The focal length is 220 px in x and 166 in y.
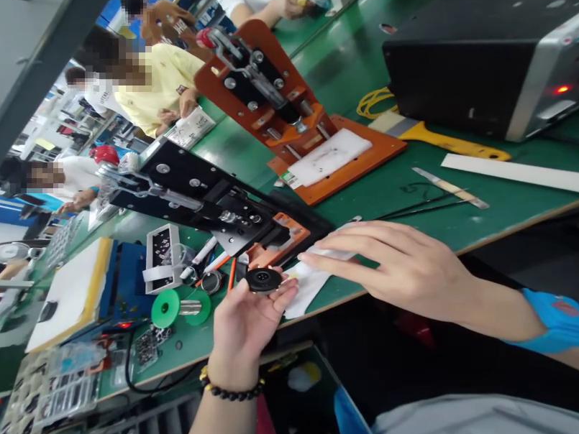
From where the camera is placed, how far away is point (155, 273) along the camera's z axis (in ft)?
1.407

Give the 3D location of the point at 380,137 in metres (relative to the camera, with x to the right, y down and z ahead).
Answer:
(0.128, -0.153, 0.345)

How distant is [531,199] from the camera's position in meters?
0.256

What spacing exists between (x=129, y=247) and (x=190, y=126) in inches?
22.95

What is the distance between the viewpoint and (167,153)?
0.214m

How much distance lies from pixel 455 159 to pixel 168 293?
0.469 m

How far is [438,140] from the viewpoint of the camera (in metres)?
0.308

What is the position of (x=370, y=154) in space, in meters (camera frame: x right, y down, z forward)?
(0.112, -0.118, 0.337)

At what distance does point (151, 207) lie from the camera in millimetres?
245

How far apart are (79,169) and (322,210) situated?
48.90 inches

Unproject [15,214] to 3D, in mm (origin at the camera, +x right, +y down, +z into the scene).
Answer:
(-4302, -36, 2893)

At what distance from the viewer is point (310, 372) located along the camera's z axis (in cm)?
83.2

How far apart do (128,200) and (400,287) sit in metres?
0.280

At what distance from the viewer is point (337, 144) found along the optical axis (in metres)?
0.361

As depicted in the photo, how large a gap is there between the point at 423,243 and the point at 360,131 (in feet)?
0.868

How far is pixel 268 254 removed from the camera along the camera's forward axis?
0.337m

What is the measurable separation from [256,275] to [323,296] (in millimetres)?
99

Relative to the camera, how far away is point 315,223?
13.17 inches
